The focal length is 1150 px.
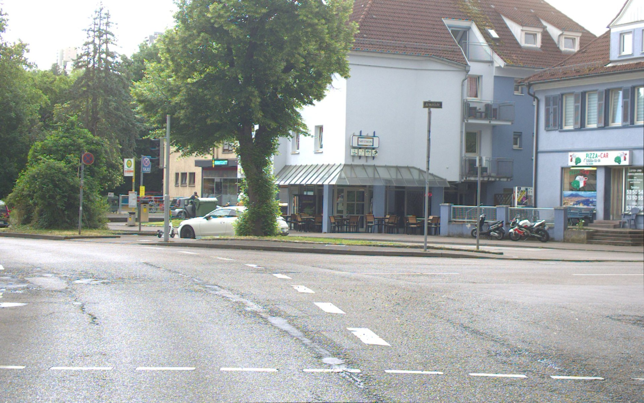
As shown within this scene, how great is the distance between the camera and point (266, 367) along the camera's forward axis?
32.9 feet

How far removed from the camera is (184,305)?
1551 centimetres

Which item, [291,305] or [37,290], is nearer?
[291,305]

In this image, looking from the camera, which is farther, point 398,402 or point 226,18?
point 226,18

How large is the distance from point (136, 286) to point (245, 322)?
16.8ft

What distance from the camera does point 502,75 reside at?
59.8 metres

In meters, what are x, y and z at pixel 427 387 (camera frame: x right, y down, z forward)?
(0.85, 1.50, 9.14)

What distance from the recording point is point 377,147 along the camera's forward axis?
184 feet

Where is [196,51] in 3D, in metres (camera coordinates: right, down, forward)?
(-3.72, -4.38, 34.77)

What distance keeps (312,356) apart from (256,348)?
28.3 inches

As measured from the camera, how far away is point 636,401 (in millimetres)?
8761

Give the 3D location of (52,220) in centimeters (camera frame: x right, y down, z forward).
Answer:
(-1006, 85, 4322)

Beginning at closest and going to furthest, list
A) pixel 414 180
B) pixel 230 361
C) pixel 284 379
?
pixel 284 379, pixel 230 361, pixel 414 180

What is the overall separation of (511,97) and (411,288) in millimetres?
42061

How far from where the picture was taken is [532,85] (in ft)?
178

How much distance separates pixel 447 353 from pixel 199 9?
24893 millimetres

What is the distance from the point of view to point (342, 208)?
189ft

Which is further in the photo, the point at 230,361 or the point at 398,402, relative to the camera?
the point at 230,361

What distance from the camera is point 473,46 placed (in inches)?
2321

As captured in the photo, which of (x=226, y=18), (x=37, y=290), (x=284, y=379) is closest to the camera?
(x=284, y=379)

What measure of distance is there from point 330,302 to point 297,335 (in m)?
3.84

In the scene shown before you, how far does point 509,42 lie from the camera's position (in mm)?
60859

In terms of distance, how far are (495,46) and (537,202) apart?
11.1 m
